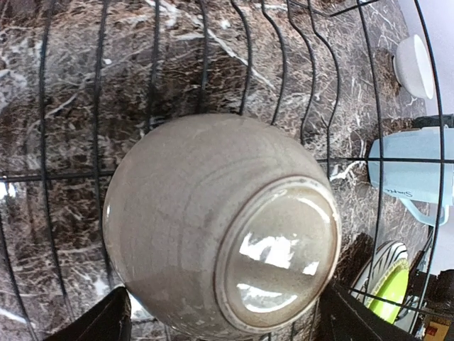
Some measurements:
### Which side edge of the frame is the light blue mug farthest from: right or left?
left

### Which side of the frame should the arm head for if it wants to touch the light blue mug: left or right?
right

